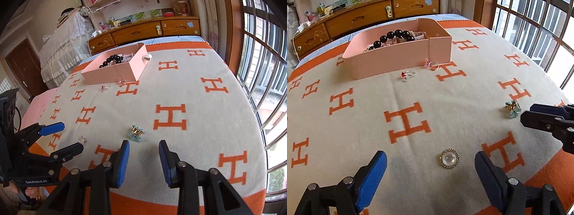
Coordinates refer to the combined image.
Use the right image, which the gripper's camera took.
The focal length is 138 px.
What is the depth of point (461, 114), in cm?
16.0
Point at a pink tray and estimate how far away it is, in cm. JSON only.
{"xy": [394, 59], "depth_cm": 19.4}
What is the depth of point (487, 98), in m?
0.174
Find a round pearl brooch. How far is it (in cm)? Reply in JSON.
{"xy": [449, 159], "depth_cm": 13.0}
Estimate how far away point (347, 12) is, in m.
0.596
